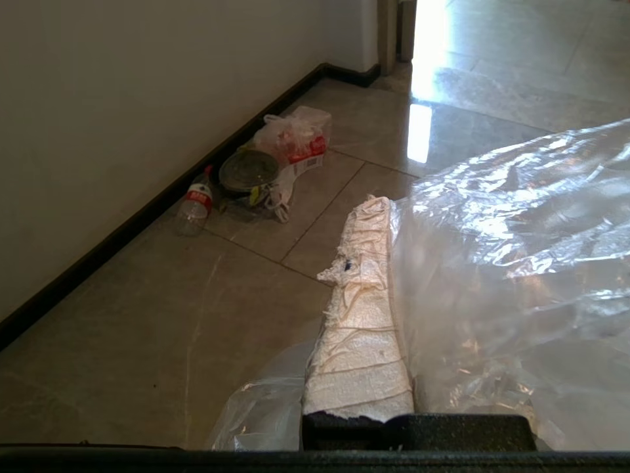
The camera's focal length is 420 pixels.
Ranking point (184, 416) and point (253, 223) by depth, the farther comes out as point (253, 223).
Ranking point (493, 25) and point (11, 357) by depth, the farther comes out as point (493, 25).
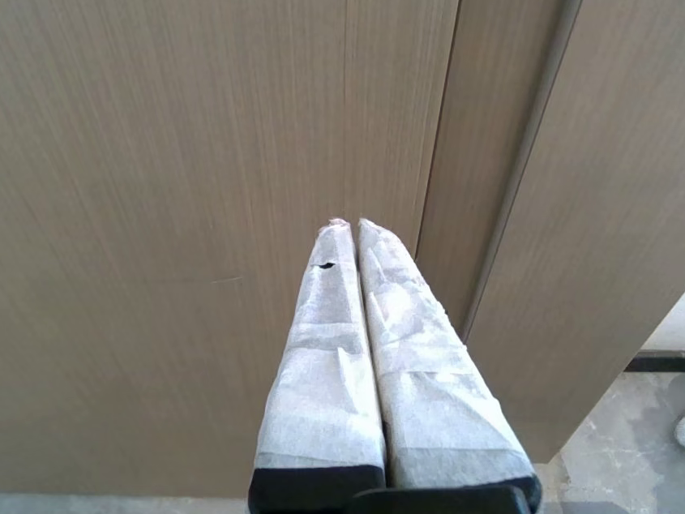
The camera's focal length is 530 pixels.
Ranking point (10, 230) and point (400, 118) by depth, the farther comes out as point (10, 230).
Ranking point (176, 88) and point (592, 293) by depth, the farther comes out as point (592, 293).
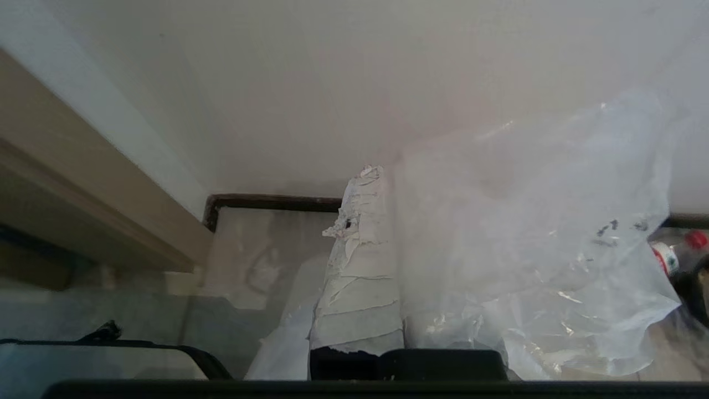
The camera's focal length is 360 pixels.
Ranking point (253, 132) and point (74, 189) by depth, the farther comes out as point (253, 132).
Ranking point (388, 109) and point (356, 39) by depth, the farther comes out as point (388, 109).
